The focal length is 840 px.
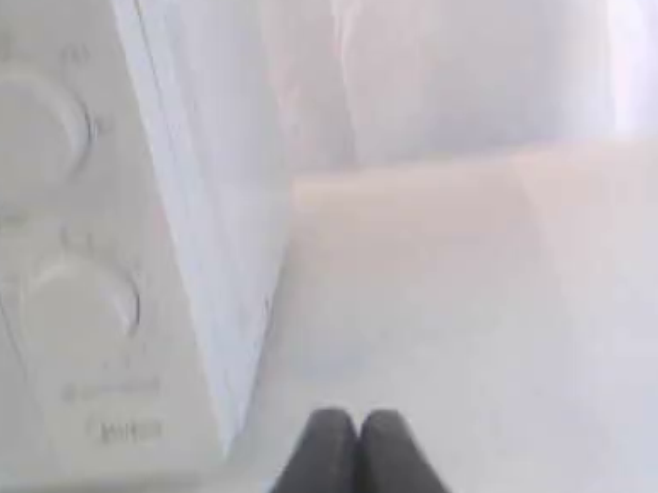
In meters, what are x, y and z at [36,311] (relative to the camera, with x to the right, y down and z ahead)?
(-0.124, 0.028, 0.358)

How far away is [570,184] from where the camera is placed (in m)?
0.70

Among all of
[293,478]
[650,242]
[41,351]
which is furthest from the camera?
[650,242]

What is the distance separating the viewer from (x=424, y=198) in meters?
0.72

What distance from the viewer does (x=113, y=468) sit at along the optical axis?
41.0 cm

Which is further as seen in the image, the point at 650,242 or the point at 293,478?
the point at 650,242

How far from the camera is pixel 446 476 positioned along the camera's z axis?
39.9 centimetres

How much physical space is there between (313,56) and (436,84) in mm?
115

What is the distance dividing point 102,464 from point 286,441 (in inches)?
3.73

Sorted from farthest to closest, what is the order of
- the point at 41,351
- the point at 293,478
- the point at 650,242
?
the point at 650,242
the point at 41,351
the point at 293,478

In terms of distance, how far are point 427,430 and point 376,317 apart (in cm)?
12.7

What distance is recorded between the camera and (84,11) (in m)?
0.30

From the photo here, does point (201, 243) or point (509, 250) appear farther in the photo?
point (509, 250)

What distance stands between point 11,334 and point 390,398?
202 millimetres

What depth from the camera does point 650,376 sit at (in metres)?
0.44

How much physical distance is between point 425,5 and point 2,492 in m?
0.52

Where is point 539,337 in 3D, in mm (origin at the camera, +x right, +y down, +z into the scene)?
(125, 54, 495)

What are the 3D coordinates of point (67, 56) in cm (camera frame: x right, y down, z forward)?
(-9.6, -6.9, 31.1)

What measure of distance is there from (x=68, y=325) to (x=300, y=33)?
46.1 cm

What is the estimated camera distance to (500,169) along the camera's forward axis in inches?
29.71

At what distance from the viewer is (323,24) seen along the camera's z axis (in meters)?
0.75

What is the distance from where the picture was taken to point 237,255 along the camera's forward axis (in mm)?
462

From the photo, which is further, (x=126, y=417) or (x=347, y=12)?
(x=347, y=12)
